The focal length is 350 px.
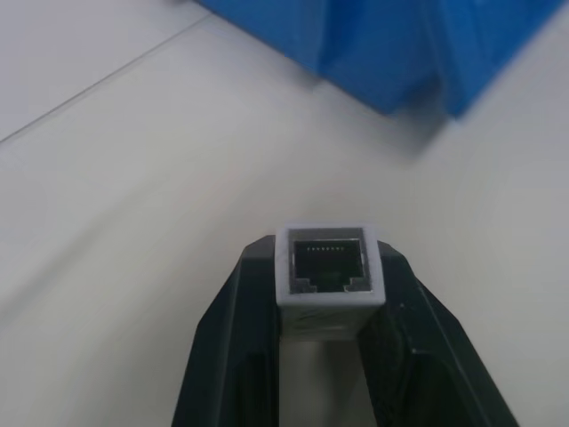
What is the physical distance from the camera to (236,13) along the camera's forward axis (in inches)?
6.23

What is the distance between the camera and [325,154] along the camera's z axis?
13.3 cm

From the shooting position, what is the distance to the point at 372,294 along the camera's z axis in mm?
66

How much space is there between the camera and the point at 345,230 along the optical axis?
72mm

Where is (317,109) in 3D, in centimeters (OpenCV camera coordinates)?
(1.4, -4.3, 14.5)

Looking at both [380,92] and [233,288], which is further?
[380,92]

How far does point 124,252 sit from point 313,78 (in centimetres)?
10.5

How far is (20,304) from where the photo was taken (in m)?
0.104

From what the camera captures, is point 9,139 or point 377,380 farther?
point 9,139

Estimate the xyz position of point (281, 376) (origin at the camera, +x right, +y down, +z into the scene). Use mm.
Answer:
(-1, 40, 87)

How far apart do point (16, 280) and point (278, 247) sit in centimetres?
9.1

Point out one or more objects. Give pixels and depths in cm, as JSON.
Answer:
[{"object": "white coupler", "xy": [330, 269], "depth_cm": 6.8}]

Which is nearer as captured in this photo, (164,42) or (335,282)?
(335,282)

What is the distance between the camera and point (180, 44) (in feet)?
0.555

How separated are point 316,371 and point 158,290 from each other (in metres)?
0.051

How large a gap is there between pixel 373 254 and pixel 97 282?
0.084m

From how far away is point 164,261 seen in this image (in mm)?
108

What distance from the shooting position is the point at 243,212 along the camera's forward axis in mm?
118
